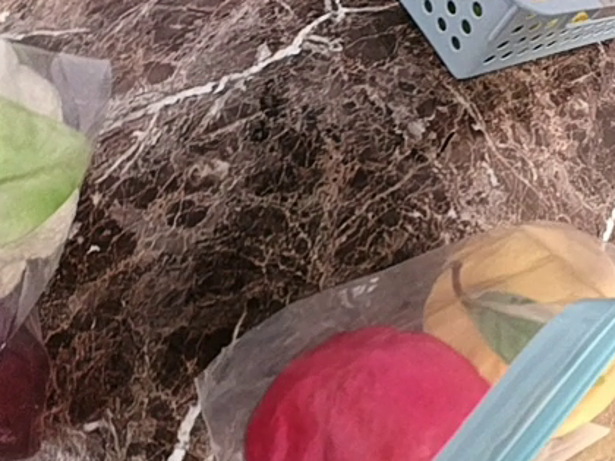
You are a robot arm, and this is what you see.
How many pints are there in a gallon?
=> Eight pints.
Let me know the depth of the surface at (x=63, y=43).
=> around 254 millimeters
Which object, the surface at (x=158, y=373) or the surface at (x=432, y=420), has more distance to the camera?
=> the surface at (x=158, y=373)
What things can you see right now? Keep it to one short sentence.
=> I can see a blue-grey basket, clear bags holding what look like fruit and vegetables, and a brown marbled surface.
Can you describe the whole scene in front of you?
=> I'm looking down at a dark brown marbled surface with pale veins running through it. Near the bottom right is a clear bag with a blue strip, holding a round red item and a yellow-orange one with a leaf. A blue-grey perforated basket is at the top right, and another clear bag with something white and green in it is at the left edge.
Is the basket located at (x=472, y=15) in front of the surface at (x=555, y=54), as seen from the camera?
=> yep
